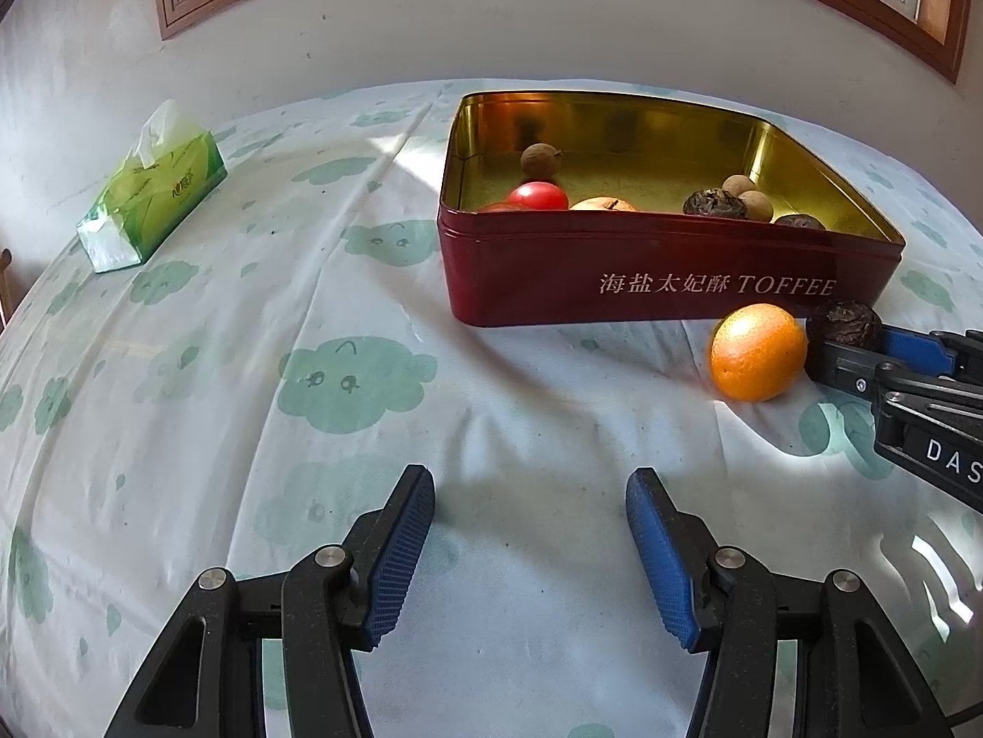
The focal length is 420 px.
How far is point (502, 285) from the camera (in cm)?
15.6
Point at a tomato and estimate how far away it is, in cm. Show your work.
Position in the image: (539, 196)
Endpoints: (507, 195), (566, 195)
Size in pixels = 566 - 507 = 59 px
Actual size: about 2.9 cm
Depth = focal length * actual size / size in pixels = 420 * 2.9 / 59 = 20.6 cm
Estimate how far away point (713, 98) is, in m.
0.429
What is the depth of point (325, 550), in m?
0.074
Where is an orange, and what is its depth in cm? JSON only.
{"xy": [759, 348], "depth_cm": 13.1}
